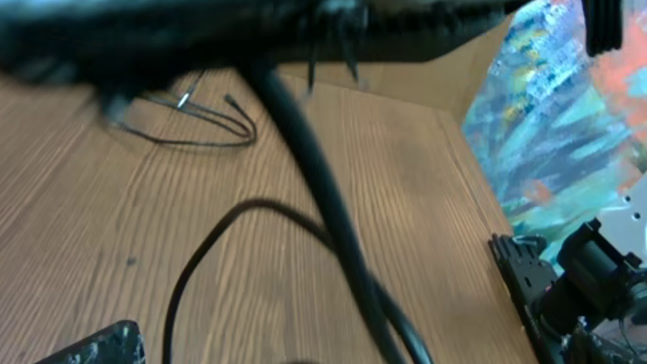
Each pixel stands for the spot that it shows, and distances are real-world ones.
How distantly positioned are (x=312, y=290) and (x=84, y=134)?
0.37 metres

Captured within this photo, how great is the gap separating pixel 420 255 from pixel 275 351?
238 mm

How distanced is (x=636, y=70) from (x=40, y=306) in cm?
110.4

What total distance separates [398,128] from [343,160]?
0.18 metres

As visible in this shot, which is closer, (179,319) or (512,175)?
(179,319)

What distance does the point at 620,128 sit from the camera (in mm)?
982

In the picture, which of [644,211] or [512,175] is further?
[512,175]

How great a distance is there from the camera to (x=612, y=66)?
2.900ft

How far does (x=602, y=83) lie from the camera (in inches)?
35.85

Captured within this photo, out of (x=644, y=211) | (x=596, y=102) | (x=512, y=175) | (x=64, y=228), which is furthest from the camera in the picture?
(x=512, y=175)

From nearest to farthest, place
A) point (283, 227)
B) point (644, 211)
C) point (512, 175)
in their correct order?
point (644, 211) → point (283, 227) → point (512, 175)

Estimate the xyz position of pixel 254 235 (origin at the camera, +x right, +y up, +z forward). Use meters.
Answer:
(-0.081, -0.064, 0.526)

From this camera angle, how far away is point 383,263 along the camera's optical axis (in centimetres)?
53.8

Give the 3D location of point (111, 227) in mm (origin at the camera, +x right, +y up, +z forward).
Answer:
(-228, -50, 488)

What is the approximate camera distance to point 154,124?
25.59 inches

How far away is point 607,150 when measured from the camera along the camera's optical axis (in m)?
1.02

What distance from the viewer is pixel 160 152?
60.5cm

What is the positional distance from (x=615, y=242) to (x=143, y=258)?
18.72 inches

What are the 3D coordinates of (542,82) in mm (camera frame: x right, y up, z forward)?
(484, 221, 922)

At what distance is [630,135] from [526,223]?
349 millimetres

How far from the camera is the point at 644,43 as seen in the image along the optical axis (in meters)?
0.84

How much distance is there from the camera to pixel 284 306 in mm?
458
